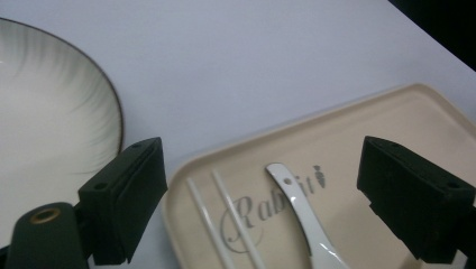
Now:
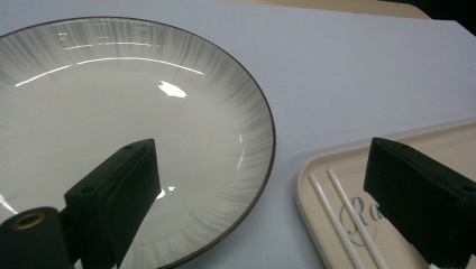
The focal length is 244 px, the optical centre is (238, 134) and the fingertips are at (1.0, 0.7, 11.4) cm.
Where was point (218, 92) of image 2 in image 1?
[71, 96]
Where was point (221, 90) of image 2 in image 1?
[75, 93]
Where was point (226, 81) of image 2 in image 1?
[79, 82]
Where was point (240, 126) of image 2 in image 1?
[93, 136]
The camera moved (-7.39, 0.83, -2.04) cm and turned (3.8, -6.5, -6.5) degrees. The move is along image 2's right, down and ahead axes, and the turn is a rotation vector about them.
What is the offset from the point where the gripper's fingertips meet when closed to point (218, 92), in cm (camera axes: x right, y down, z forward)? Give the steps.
Match in image 1: (71, 96)
Lens distortion: small
Without the rotation = (71, 96) rotated by (-3.8, 6.5, 6.5) degrees = (114, 99)
Parallax in x = 114 - 218 = -104 px
Pixels from centre = 114 - 238 = -124 px
Depth = (focal length * move right - pixels from centre * move ahead) / parallax = (244 * (-7.39) - (-124) * (-2.04)) / (-104) = (-1803.16 - 252.96) / (-104) = -2056.12 / (-104) = 19.8 cm
Right of the camera = (x - centre x) * depth / focal length = (218 - 238) * 19.8 / 244 = -1.6 cm
Down from the camera = (y - centre y) * depth / focal length = (92 - 134) * 19.8 / 244 = -3.4 cm
From the fingertips = (right, down, depth) - fingertips = (-1.6, -3.4, 19.8) - (1.0, 0.7, 11.4) = (-2.6, -4.1, 8.4) cm
If I closed now, would that point be between the fingertips? no
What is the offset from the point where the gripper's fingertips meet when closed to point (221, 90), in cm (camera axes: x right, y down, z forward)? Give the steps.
Match in image 1: (75, 93)
Lens distortion: small
Without the rotation = (75, 93) rotated by (-3.8, 6.5, 6.5) degrees = (118, 96)
Parallax in x = 118 - 221 = -103 px
Pixels from centre = 118 - 238 = -120 px
Depth = (focal length * move right - pixels from centre * move ahead) / parallax = (244 * (-7.39) - (-120) * (-2.04)) / (-103) = (-1803.16 - 244.8) / (-103) = -2047.96 / (-103) = 19.9 cm
Right of the camera = (x - centre x) * depth / focal length = (221 - 238) * 19.9 / 244 = -1.4 cm
Down from the camera = (y - centre y) * depth / focal length = (90 - 134) * 19.9 / 244 = -3.6 cm
From the fingertips = (right, down, depth) - fingertips = (-1.4, -3.6, 19.9) - (1.0, 0.7, 11.4) = (-2.4, -4.3, 8.5) cm
If I closed now, would that point be between the fingertips? no
